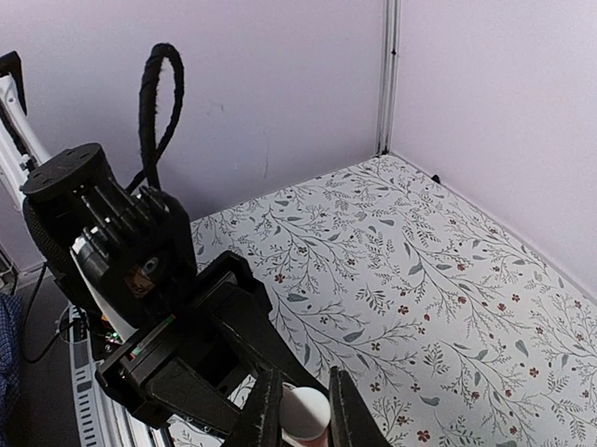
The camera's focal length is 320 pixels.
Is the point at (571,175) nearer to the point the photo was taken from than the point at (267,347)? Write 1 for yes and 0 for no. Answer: 0
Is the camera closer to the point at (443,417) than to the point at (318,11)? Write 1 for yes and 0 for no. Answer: 1
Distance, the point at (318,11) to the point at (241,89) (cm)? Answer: 24.4 centimetres.
